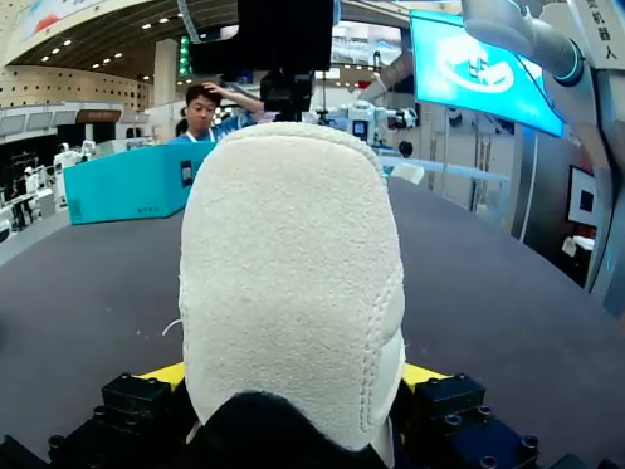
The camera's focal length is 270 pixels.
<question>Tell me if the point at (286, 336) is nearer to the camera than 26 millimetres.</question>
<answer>no</answer>
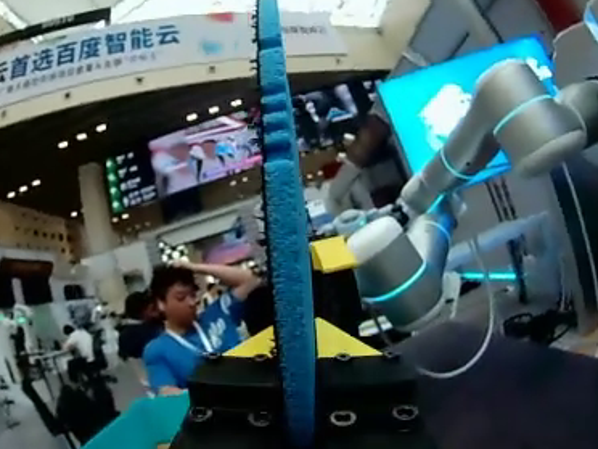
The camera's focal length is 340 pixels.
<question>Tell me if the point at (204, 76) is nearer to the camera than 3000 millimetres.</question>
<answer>no</answer>
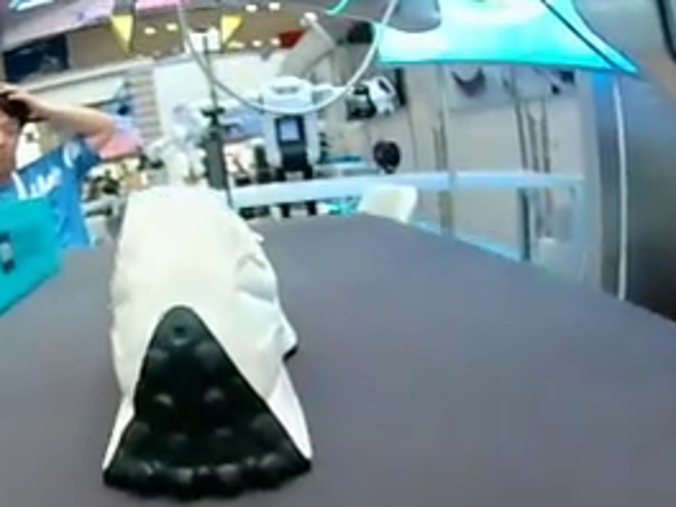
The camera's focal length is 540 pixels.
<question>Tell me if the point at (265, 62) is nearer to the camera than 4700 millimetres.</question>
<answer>no</answer>
